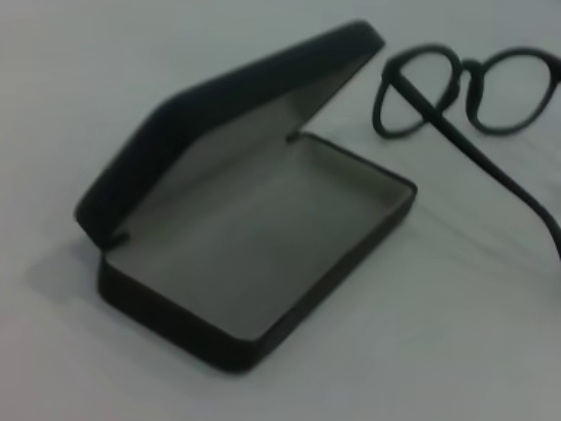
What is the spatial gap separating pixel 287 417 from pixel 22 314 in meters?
0.09

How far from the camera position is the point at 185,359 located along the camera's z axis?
0.976 ft

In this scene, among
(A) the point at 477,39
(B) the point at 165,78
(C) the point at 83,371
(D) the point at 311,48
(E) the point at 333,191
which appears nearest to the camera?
(C) the point at 83,371

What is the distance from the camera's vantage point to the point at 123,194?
0.29 m

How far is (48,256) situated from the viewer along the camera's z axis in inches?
12.76

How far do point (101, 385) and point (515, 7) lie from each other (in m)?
0.64

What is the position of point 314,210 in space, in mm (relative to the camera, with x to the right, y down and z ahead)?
(15, 0, 377)

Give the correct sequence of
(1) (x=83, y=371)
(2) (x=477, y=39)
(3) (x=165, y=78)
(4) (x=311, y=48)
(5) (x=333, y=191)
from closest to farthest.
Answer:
(1) (x=83, y=371) < (4) (x=311, y=48) < (5) (x=333, y=191) < (3) (x=165, y=78) < (2) (x=477, y=39)

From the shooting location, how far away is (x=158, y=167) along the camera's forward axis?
0.28m

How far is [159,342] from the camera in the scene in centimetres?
30.1

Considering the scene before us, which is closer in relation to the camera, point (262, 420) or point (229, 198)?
point (262, 420)

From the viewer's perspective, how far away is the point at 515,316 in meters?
0.37

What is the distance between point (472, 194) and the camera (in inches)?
18.09

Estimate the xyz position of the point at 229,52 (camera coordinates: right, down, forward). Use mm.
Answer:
(-31, -95, 530)

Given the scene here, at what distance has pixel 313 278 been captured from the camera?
334 millimetres

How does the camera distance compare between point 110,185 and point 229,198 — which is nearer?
point 110,185

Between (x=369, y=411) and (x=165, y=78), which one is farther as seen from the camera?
(x=165, y=78)

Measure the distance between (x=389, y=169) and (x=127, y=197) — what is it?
0.663 ft

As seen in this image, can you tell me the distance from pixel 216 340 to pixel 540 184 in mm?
267

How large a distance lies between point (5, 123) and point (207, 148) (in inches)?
5.51

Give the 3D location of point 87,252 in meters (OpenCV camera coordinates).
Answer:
(-0.072, 0.016, 0.332)

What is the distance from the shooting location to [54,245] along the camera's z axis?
0.33 m

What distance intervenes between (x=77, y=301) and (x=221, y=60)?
0.24 metres
